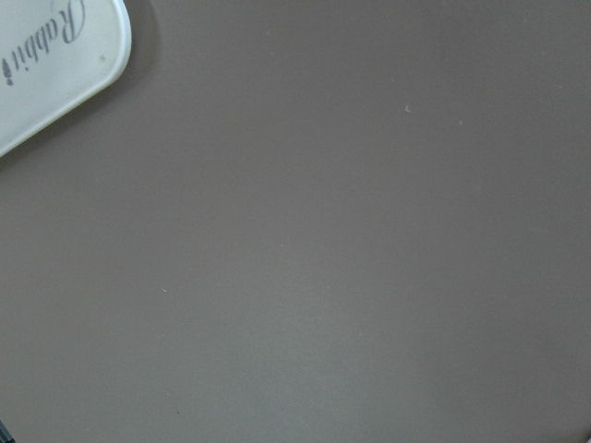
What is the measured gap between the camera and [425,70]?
0.683 ft

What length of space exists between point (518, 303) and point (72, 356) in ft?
1.189

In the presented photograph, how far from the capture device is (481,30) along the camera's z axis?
0.195 m

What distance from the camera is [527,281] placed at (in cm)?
22.9

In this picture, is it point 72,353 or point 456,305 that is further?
point 72,353

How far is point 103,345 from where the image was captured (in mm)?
363

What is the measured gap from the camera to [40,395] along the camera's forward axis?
42.5 centimetres

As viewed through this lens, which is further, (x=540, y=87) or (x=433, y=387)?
(x=433, y=387)

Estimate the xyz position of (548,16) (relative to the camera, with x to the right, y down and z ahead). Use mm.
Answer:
(109, -90, 185)

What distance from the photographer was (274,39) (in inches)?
8.89

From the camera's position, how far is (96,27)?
248mm

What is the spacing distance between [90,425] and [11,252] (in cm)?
18.7

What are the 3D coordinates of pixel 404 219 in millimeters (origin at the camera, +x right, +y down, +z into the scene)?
(60, -3, 238)

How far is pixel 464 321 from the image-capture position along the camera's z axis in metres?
0.250

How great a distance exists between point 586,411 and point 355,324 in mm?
140

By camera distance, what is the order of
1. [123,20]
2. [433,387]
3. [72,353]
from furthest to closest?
[72,353], [433,387], [123,20]

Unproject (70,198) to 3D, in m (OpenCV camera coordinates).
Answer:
(-0.165, -0.018, 0.314)

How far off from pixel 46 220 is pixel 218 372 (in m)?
0.177

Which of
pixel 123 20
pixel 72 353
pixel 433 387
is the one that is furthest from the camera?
pixel 72 353

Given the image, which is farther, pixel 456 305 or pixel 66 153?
pixel 66 153

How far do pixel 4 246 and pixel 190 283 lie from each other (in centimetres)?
17.8

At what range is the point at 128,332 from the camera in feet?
1.138

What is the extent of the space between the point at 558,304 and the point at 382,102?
14.2 cm
